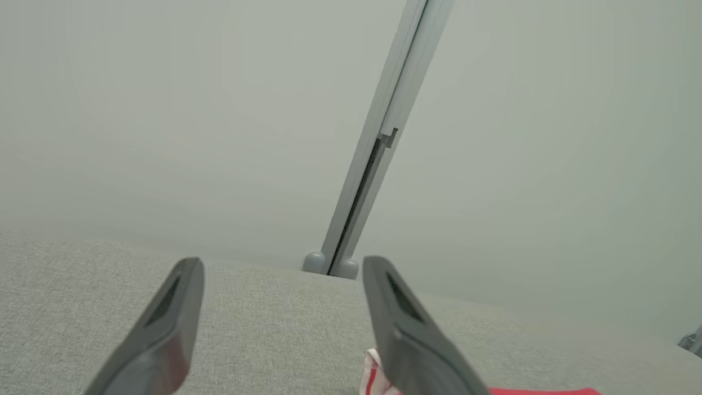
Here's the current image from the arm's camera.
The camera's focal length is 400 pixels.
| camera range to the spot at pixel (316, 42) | 64.0 centimeters |
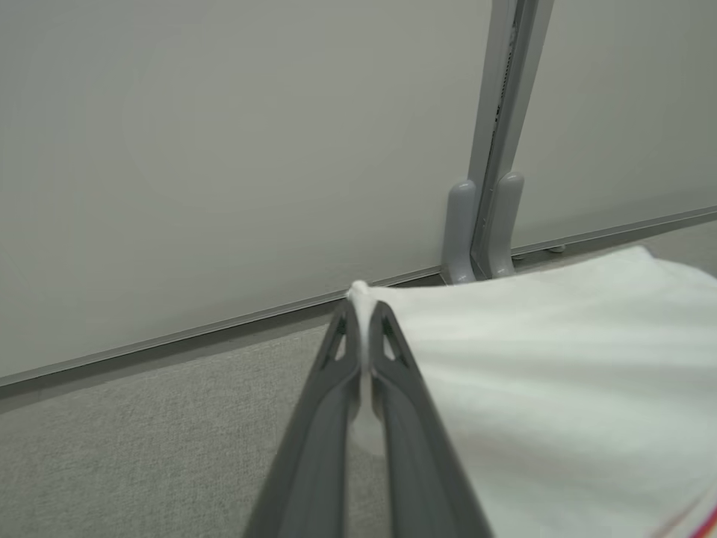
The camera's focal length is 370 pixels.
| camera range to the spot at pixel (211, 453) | 17.1 centimeters |
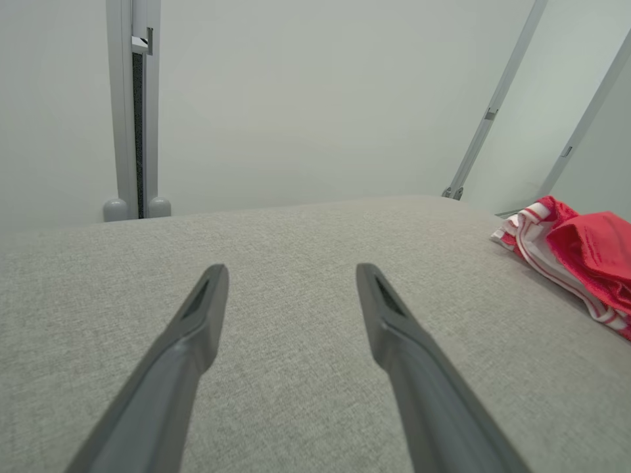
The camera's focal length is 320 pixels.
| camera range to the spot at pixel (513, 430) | 16.1 centimeters |
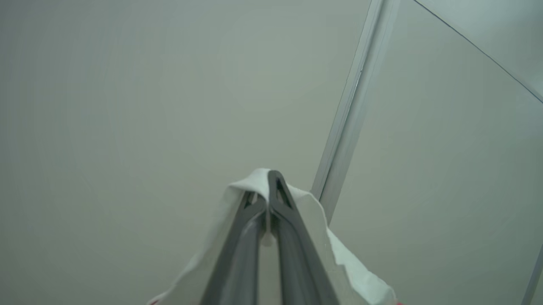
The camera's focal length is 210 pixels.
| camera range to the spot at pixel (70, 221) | 32.6 centimeters |
